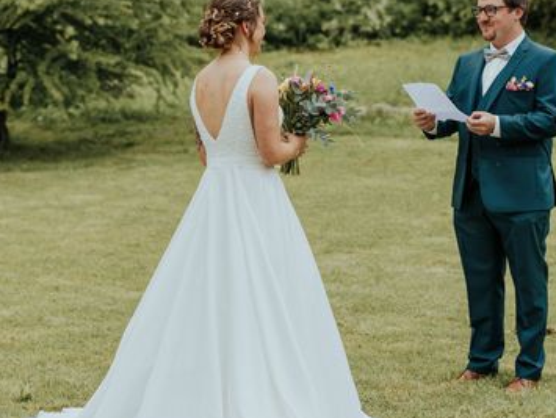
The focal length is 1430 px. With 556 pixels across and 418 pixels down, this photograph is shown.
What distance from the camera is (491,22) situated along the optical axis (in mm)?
7234

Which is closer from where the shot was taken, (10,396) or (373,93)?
(10,396)

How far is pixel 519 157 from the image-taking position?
7357mm

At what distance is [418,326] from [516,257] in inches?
77.3

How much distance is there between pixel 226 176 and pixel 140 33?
12082 millimetres

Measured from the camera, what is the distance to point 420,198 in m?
14.5

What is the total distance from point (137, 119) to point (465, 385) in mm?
15044

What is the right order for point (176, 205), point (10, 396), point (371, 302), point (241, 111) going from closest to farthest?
1. point (241, 111)
2. point (10, 396)
3. point (371, 302)
4. point (176, 205)

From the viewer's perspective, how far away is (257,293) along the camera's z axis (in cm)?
640

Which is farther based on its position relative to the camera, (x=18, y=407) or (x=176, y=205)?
(x=176, y=205)

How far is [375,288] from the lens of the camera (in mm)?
10454

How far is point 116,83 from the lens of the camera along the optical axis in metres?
18.9

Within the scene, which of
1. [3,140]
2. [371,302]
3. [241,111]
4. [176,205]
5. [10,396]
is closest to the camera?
[241,111]

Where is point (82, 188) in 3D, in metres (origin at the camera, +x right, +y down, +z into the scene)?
(-2.18, -0.23, 15.83)

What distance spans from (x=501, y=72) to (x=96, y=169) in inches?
414

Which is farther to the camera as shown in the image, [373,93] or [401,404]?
[373,93]

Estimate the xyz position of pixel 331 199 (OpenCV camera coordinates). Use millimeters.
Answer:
(535, -95, 14446)

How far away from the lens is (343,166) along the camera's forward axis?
1665 cm

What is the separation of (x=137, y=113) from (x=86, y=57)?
4.88 meters

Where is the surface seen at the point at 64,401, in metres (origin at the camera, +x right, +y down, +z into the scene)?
(-1.12, 1.01, 7.45)

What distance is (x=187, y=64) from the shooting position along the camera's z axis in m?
18.6

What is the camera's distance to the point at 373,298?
33.3 ft

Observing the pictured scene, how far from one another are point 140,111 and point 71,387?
50.0 ft
